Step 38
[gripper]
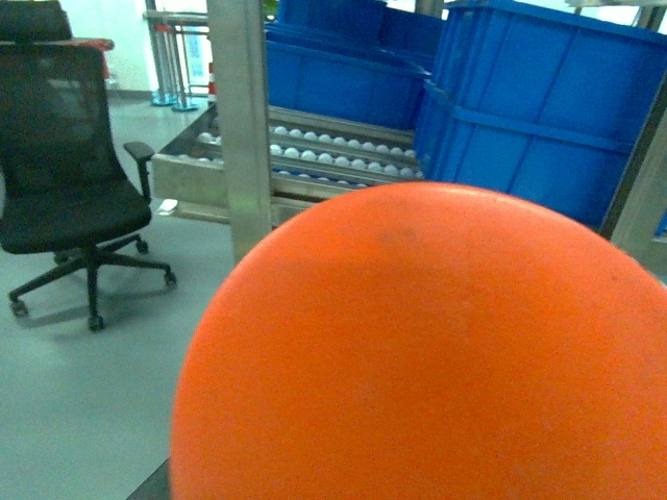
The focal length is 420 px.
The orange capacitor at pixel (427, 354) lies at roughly 5.9 cm from the camera.
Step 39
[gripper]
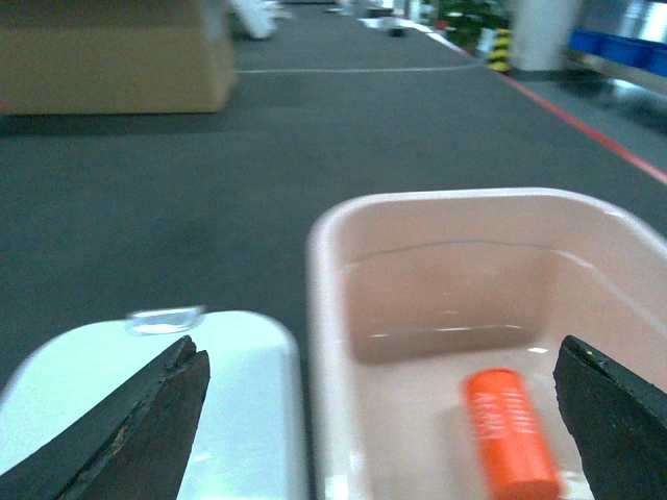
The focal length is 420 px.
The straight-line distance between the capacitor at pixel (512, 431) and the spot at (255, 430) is 18.5 cm.
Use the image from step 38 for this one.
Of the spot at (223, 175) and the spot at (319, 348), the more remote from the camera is the spot at (223, 175).
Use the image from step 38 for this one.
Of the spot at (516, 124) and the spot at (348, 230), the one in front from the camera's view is the spot at (348, 230).
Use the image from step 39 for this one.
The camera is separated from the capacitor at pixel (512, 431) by 27.4 cm.
